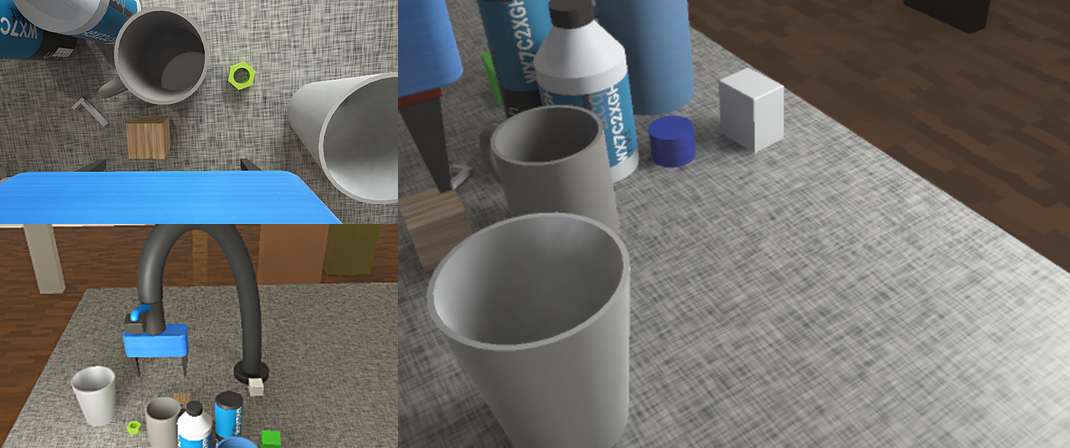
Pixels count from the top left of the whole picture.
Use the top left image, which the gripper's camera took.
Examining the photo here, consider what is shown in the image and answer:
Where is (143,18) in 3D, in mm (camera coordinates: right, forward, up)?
(-43, 182, 73)

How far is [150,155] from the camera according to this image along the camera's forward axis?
0.241 metres

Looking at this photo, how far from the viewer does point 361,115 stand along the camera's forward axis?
0.770 feet

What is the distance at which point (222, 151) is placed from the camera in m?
0.276

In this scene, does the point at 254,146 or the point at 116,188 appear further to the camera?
the point at 254,146

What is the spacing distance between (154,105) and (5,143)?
191mm

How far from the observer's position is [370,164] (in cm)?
20.0

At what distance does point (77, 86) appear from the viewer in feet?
0.880

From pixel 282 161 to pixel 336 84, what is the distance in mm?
123

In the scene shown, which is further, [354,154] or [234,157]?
[234,157]

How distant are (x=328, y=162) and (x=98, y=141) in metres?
0.245

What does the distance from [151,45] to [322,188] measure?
258 mm

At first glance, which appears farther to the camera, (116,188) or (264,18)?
(264,18)

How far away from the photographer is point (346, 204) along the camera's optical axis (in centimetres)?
28.3

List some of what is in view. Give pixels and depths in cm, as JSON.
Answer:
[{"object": "nut", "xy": [249, 75], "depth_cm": 24.6}, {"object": "cube", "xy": [148, 137], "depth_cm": 23.7}, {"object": "hex key", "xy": [90, 109], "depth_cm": 26.6}, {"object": "mug", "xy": [159, 56], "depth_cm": 25.4}, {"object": "can", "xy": [29, 38], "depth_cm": 19.0}, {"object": "cup", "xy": [352, 133], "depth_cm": 23.9}]

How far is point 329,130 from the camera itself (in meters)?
0.262

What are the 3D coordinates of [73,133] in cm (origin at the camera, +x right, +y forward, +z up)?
(-14.9, 27.9, -2.5)

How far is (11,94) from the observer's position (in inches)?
10.76
